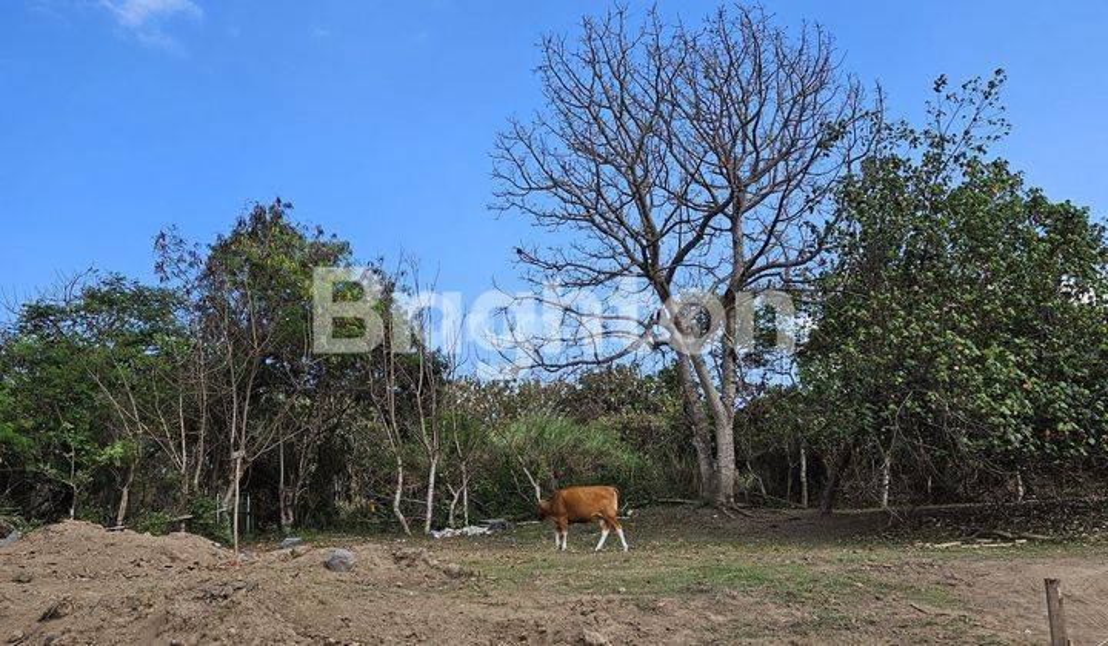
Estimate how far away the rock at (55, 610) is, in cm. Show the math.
Opposite edges: (38, 617), (69, 607)
Real size ≈ 31.3 cm
Apparent size = √((69 - 38)² + (617 - 607)²) = 33 px
Focal length ≈ 950 px
Depth = focal length × real size / apparent size = 950 × 31.3 / 33 = 901.1 cm
